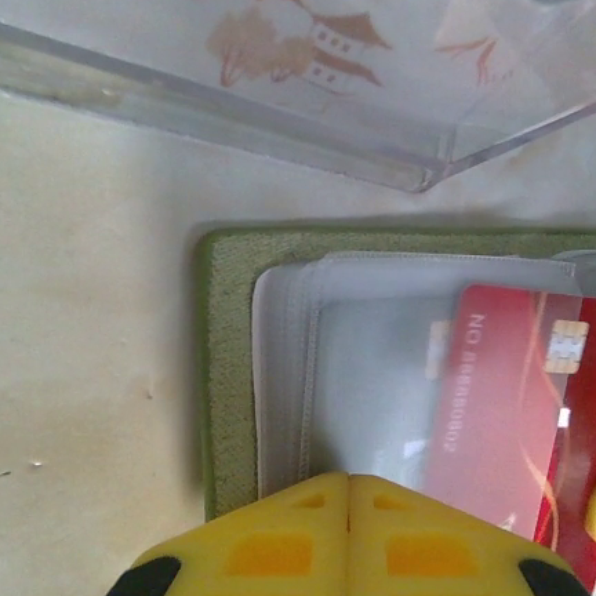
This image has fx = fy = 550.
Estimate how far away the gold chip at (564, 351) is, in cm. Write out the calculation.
Real size ≈ 1.1 cm
Endpoints: (560, 374), (570, 321)
Size in pixels = √((570 - 560)² + (374 - 321)²) = 54 px
Depth = focal length × real size / size in pixels = 550 × 1.1 / 54 = 11.2 cm
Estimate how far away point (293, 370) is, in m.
0.082
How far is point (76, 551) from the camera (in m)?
0.074
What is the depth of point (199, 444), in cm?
8.2
